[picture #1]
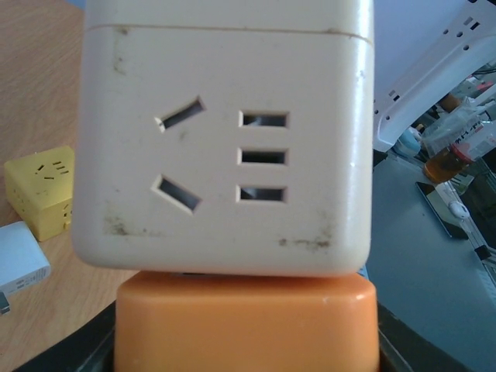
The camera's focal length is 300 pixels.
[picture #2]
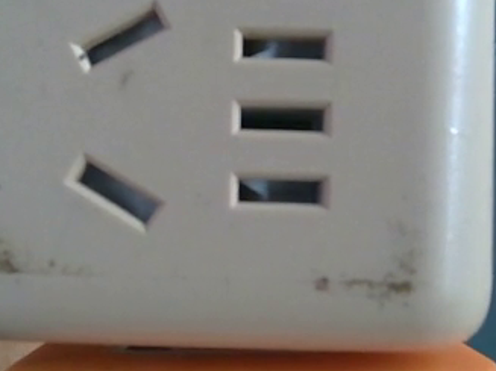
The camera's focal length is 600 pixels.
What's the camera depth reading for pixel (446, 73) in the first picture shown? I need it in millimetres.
366
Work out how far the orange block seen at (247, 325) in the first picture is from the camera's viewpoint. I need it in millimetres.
56
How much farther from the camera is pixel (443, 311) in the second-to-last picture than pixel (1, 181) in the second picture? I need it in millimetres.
460
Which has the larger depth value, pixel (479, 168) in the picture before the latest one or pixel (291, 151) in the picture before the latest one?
pixel (479, 168) in the picture before the latest one
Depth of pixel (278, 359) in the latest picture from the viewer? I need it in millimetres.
60
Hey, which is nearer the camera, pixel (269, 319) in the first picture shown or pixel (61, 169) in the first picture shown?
pixel (269, 319) in the first picture shown
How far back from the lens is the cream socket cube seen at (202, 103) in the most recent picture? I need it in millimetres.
53
